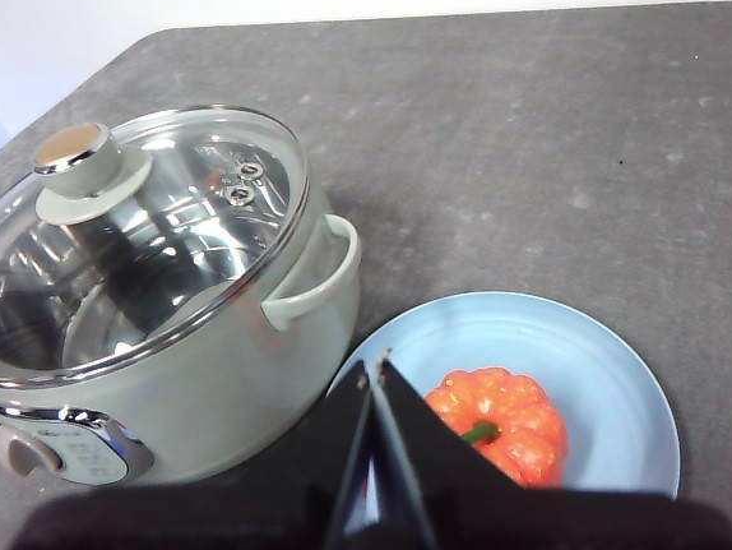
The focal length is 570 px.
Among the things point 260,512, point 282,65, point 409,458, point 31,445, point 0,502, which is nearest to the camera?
point 260,512

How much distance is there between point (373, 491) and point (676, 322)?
0.274m

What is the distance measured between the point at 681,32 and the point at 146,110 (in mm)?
650

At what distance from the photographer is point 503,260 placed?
0.439 meters

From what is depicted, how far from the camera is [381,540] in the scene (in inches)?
3.59

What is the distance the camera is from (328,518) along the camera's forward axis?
7.4 cm

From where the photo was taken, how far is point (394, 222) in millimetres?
500

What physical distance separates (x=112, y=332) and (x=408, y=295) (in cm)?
22.3

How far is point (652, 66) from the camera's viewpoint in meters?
0.555

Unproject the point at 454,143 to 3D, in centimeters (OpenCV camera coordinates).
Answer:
(8.6, -12.8, 55.4)

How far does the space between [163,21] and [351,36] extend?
39.1 centimetres

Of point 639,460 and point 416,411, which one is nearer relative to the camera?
point 416,411

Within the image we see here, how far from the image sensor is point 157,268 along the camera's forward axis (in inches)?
17.89

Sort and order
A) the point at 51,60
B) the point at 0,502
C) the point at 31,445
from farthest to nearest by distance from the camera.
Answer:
the point at 51,60 → the point at 0,502 → the point at 31,445

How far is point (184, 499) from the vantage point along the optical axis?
0.186 ft

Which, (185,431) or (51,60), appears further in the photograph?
(51,60)

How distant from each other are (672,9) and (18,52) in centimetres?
122.3

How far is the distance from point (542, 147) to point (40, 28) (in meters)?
1.057

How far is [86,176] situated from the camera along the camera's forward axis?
1.041 feet

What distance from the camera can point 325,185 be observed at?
0.561m

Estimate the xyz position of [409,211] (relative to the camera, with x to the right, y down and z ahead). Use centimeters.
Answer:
(3.9, -5.6, 50.5)

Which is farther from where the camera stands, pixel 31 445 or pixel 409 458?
pixel 31 445

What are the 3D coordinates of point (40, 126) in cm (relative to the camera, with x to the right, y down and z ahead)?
(-46.6, -21.2, 82.8)
